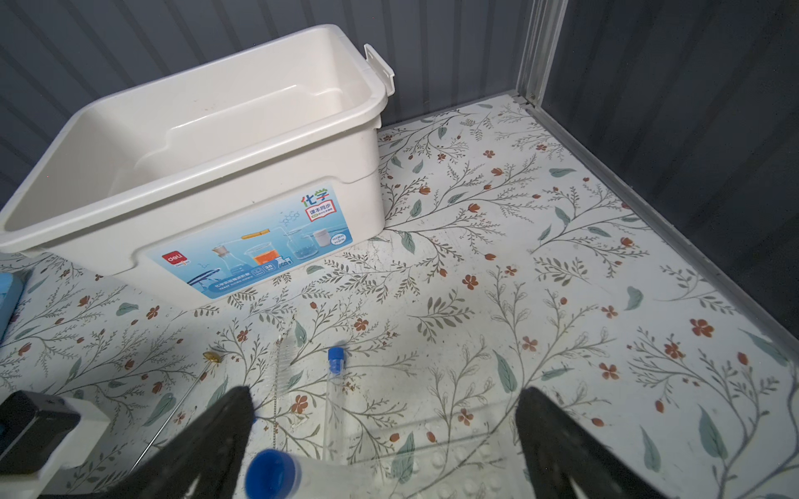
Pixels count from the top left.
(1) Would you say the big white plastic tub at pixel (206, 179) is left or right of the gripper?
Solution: left
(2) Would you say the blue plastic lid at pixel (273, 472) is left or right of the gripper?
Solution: left
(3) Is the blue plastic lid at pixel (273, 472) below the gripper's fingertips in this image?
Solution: yes
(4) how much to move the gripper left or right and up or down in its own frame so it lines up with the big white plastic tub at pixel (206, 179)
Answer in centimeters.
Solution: left 13.2 centimetres, up 3.2 centimetres
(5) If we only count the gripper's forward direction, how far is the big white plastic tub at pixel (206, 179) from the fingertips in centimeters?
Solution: 15.0 centimetres
